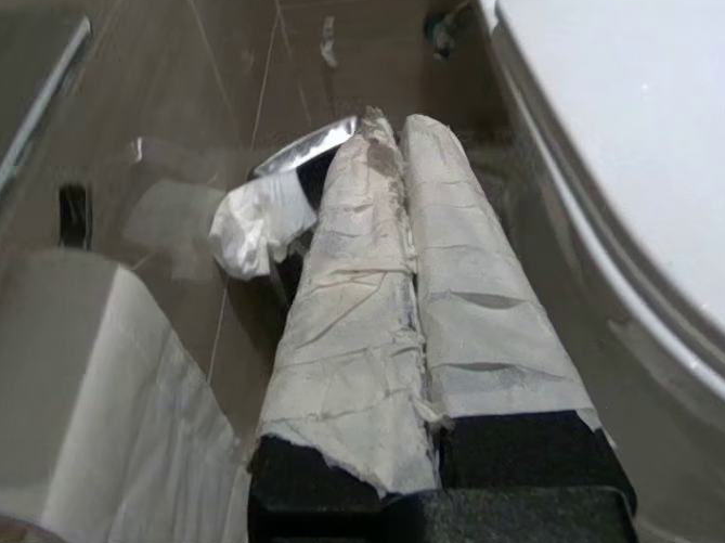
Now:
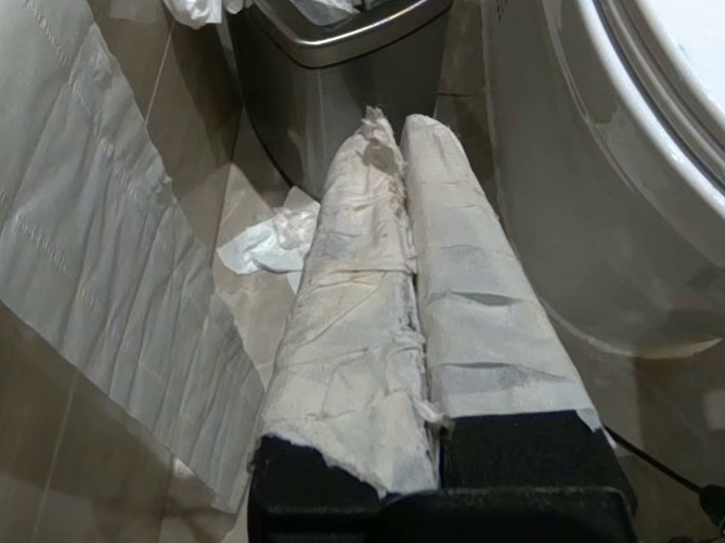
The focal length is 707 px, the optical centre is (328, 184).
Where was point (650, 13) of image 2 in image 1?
[636, 233]
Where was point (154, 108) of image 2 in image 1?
[217, 357]
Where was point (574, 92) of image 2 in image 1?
[592, 302]
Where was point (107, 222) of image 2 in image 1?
[191, 492]
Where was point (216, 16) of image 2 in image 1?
[264, 267]
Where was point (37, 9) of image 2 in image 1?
[131, 334]
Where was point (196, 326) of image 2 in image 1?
out of view
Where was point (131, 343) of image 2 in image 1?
out of view
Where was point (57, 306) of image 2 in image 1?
out of view
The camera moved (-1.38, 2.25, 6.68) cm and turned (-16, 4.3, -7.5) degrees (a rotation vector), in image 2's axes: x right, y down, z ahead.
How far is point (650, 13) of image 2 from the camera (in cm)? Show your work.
Match in image 1: (636, 233)
Lens distortion: small
With the camera's turn undone = (636, 233) rotated by (16, -4.3, 7.5) degrees = (582, 71)
Shift in x = 582 - 650 = -68 px
Pixels from centre = 582 - 328 = 254 px
Depth = (focal length * move right - pixels from centre * move ahead) / shift = (707 * (-1.38) - 254 * 6.68) / (-68) = (-975.66 - 1696.72) / (-68) = -2672.38 / (-68) = 39.3 cm
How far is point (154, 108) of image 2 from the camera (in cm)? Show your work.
Match in image 1: (217, 357)
Lens distortion: small
With the camera's turn undone = (217, 357) rotated by (16, -4.3, 7.5) degrees = (157, 139)
Shift in y = 139 - 108 = 31 px
Pixels from centre = 139 - 184 = -45 px
Depth = (focal length * move down - pixels from centre * move ahead) / shift = (707 * 2.25 - (-45) * 6.68) / 31 = (1590.75 - (-300.6)) / 31 = 1891.35 / 31 = 61.0 cm
